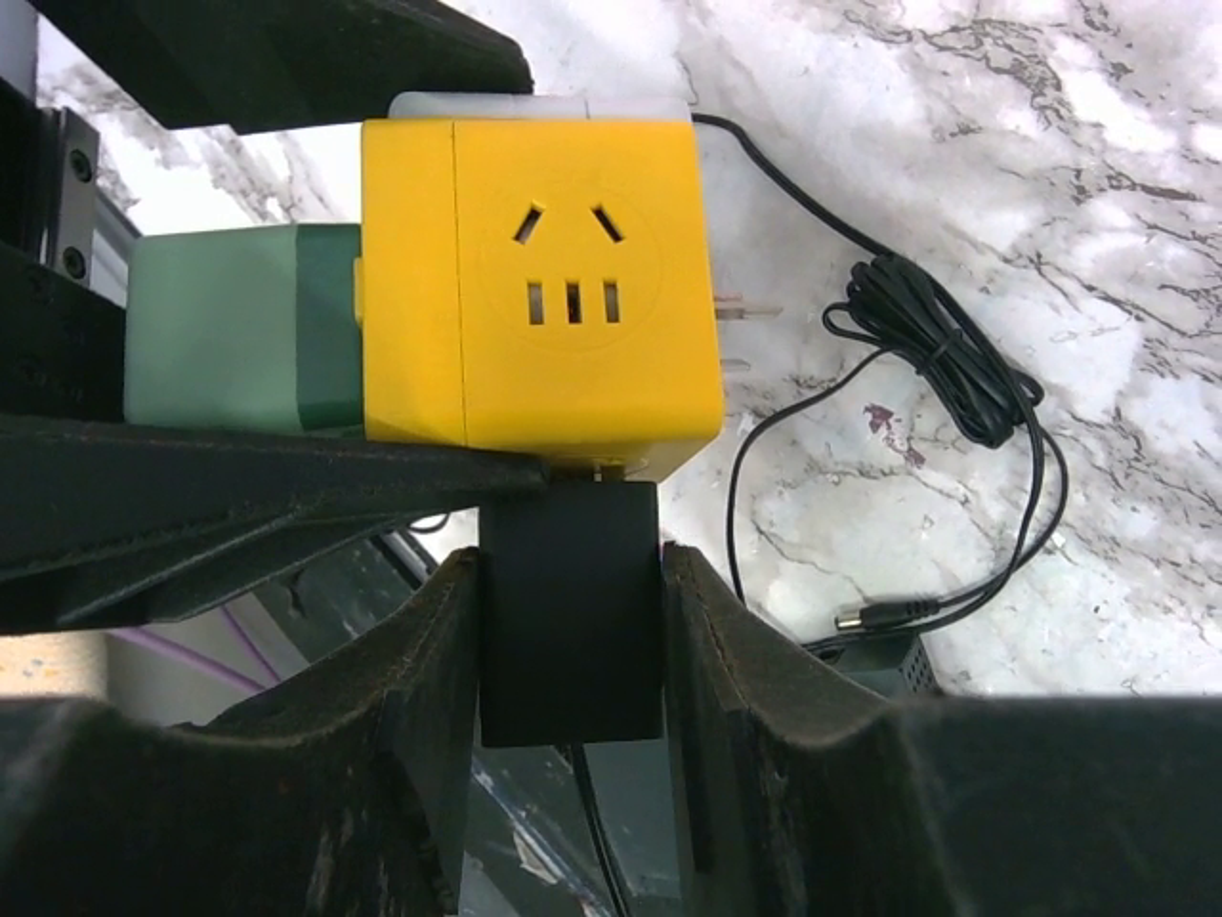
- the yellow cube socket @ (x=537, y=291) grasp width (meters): 0.057
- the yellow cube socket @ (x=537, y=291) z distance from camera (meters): 0.124
